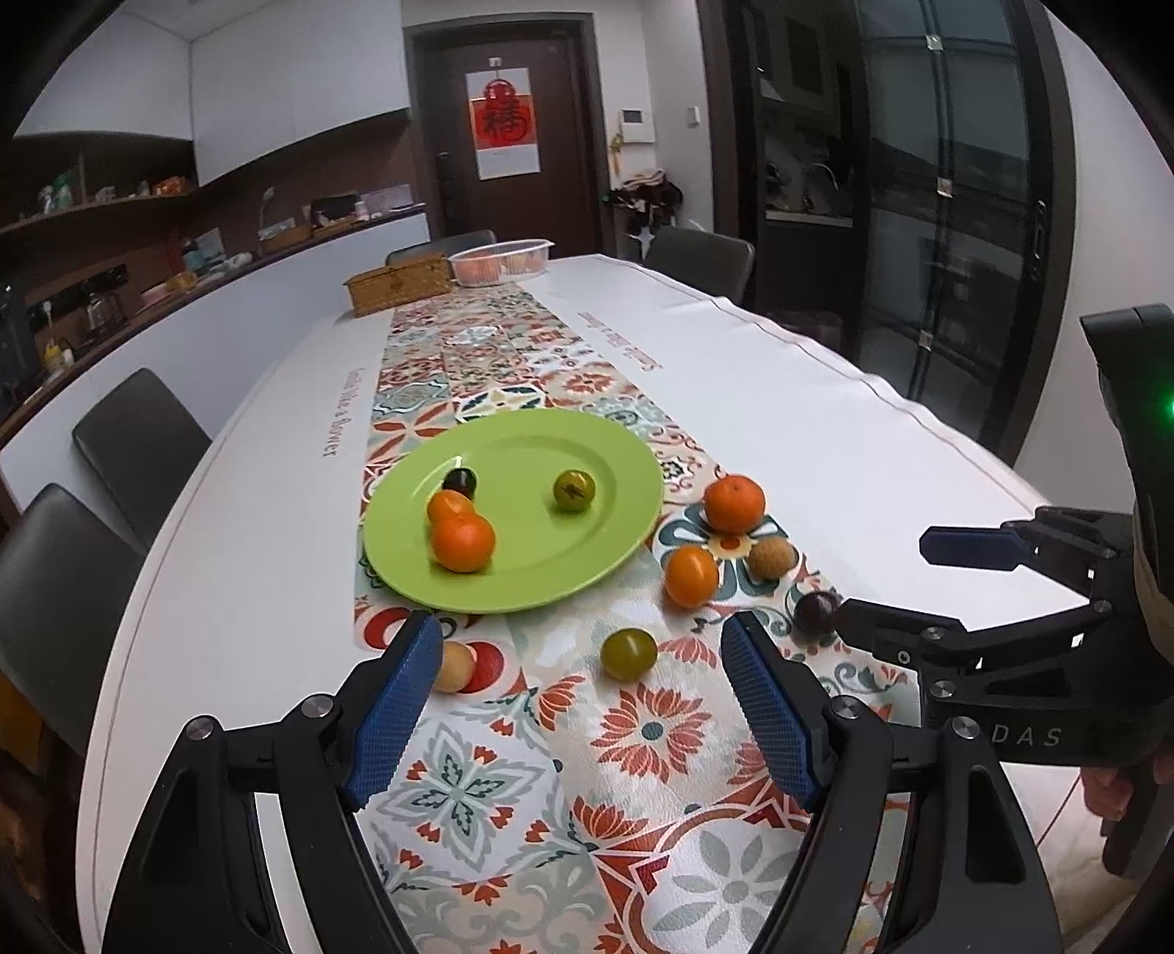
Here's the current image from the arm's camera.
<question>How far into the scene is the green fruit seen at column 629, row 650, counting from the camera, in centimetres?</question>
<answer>Roughly 20.9 centimetres from the viewpoint.</answer>
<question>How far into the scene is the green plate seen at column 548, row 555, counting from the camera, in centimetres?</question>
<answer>Roughly 28.7 centimetres from the viewpoint.</answer>
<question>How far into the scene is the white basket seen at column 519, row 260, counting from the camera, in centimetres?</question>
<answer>Roughly 98.6 centimetres from the viewpoint.</answer>
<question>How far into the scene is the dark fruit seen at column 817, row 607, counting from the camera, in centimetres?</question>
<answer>Roughly 21.7 centimetres from the viewpoint.</answer>
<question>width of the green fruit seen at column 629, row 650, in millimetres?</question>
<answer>roughly 28 millimetres</answer>
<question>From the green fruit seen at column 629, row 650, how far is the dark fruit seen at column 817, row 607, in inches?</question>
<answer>approx 4.2 inches</answer>
